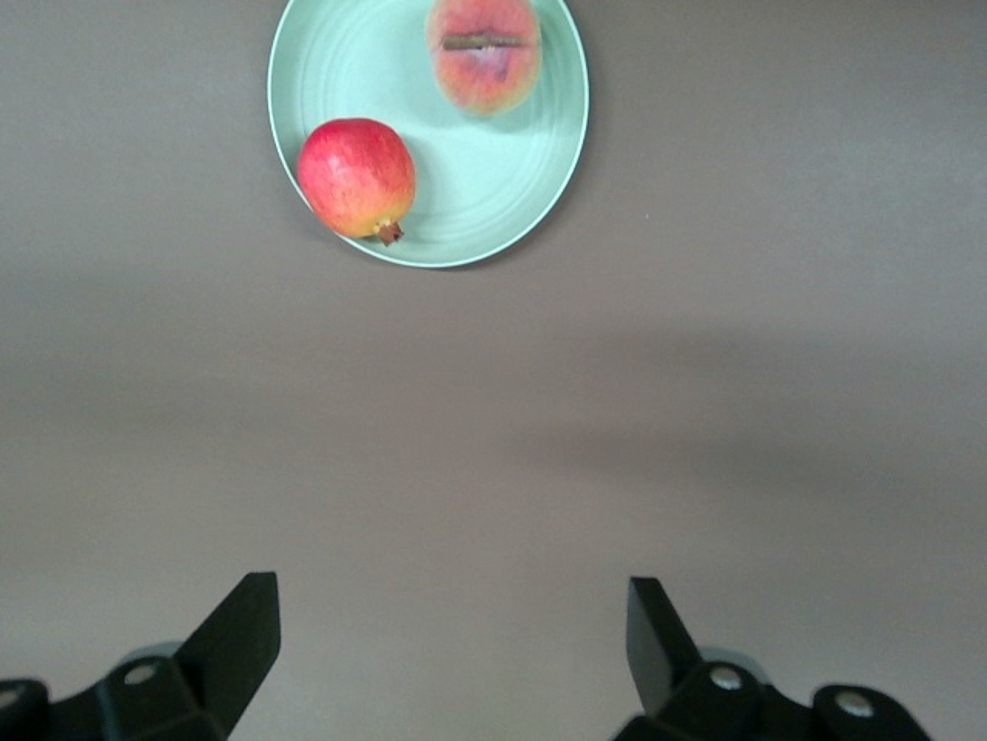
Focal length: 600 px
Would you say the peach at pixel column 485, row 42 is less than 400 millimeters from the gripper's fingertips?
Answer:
Yep
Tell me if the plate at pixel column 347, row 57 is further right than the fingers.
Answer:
Nope
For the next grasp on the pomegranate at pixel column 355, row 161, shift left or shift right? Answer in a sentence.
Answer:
Relative to my fingers, the pomegranate at pixel column 355, row 161 is on my left.
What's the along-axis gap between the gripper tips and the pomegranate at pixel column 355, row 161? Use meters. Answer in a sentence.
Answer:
The gripper's remaining advance to be level with the pomegranate at pixel column 355, row 161 is 0.240 meters.
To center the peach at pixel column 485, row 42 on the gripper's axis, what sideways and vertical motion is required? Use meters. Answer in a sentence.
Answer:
To center the peach at pixel column 485, row 42 on the tool axis, the gripper moves 0.005 meters right and 0.238 meters up.
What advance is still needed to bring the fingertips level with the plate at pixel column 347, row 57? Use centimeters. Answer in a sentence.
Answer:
The approach depth from the fingertips to the plate at pixel column 347, row 57 is about 30.2 centimeters.
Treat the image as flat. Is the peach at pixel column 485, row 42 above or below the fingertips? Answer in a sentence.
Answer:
In the image, the peach at pixel column 485, row 42 is above the fingertips.
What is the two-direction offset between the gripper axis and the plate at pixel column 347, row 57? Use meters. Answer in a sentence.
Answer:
To center the plate at pixel column 347, row 57 on the tool axis, the gripper moves 0.096 meters left and 0.257 meters up.
